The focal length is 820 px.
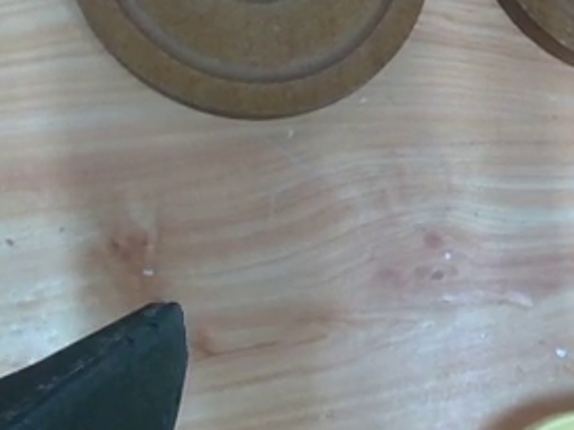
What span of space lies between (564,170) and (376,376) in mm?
94

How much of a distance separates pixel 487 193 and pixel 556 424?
0.078m

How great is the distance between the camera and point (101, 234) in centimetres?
24.6

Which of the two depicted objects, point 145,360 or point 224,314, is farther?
point 224,314

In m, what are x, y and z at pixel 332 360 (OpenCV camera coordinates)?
(0.015, 0.045, 0.252)

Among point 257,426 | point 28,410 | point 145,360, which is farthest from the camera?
point 257,426

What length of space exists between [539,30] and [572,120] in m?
0.033

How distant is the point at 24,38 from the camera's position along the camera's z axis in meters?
0.247

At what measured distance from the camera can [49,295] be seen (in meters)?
0.243

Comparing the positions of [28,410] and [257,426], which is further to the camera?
[257,426]

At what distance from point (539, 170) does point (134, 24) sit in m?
0.134

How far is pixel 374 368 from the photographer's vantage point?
0.831 feet

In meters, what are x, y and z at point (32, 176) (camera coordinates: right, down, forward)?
(-0.071, -0.011, 0.245)

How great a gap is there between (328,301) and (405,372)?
0.110ft

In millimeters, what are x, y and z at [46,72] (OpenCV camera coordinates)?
(-67, -41, 247)

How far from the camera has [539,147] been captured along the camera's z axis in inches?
10.43

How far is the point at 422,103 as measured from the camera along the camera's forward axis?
26.1 cm

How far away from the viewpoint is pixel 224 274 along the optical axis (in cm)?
25.0

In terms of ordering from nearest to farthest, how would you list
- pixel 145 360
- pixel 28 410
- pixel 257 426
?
pixel 28 410
pixel 145 360
pixel 257 426

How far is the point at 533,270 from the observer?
262 mm

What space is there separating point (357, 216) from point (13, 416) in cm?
16.9

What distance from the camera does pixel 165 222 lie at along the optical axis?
0.816ft
